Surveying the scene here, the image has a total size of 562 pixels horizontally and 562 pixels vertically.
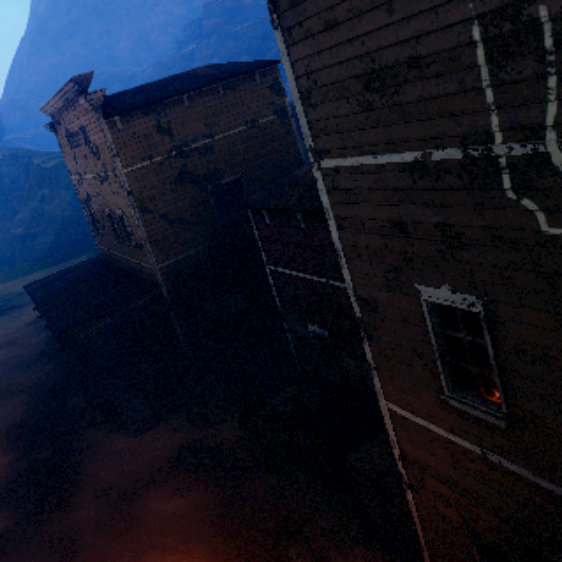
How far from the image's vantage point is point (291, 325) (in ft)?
60.0

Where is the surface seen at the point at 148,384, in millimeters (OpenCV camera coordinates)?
(-5414, 4127, 22545)

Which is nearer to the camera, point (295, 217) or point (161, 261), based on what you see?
point (295, 217)

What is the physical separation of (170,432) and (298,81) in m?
15.1

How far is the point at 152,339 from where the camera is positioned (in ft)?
75.0

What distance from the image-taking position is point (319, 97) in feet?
24.7

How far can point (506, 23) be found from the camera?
505 centimetres

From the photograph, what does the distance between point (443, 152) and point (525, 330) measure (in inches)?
81.4

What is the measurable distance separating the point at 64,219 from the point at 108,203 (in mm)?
40158

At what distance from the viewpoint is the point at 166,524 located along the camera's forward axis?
1580cm

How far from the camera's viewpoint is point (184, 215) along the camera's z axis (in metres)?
22.3

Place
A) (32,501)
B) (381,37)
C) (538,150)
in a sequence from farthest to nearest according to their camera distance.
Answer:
(32,501)
(381,37)
(538,150)

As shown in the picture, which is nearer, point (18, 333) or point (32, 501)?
point (32, 501)

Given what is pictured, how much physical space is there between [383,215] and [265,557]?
9919mm

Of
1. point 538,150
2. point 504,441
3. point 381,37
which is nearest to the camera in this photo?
point 538,150

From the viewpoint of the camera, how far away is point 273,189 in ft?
54.3

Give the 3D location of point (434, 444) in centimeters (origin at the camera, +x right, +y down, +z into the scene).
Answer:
(215, 234, 884)

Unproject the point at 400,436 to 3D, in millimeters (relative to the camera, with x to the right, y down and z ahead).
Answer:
(1815, 2411, 9542)

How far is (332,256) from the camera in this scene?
14.6 metres

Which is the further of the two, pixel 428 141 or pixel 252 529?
pixel 252 529

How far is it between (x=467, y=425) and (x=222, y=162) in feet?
55.7

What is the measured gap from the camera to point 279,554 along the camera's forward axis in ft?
45.8

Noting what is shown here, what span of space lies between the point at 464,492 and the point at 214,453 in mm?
10964
